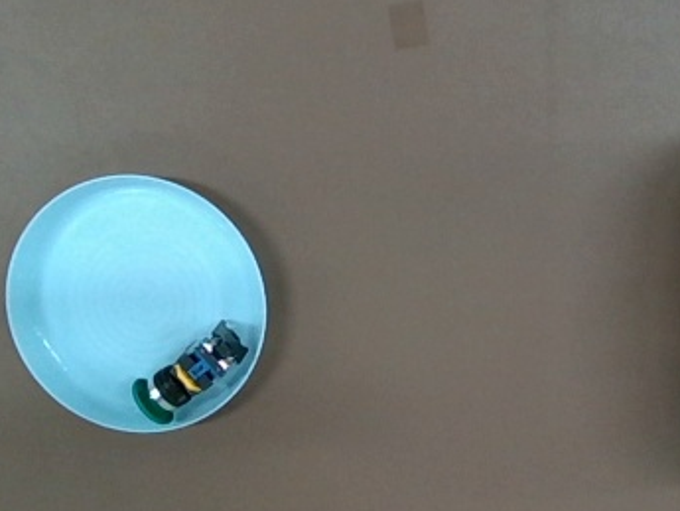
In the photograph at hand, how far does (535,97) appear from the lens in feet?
1.688

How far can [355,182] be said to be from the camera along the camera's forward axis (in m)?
0.536

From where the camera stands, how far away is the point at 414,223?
0.535 meters

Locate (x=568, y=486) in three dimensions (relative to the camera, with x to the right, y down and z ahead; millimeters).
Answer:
(170, 171, 550)

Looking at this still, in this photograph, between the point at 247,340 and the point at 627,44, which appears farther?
the point at 247,340

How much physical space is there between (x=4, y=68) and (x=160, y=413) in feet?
0.863

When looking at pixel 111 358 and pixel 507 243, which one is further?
pixel 111 358

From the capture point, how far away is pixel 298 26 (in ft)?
1.723

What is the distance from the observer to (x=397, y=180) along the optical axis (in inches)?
20.95

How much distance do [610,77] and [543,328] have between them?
178mm

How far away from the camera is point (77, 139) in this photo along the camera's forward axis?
55.2 cm

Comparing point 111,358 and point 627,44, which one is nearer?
point 627,44

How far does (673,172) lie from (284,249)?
10.83 inches

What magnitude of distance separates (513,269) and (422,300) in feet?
0.222

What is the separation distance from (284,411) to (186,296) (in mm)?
110

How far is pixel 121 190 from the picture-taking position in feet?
1.801

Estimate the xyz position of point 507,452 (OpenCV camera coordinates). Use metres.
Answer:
(0.124, 0.146, 0.551)

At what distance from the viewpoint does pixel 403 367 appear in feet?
1.806

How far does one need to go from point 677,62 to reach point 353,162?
22.8 centimetres

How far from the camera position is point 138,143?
548 mm

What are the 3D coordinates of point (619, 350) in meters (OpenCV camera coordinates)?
(0.201, 0.068, 0.532)
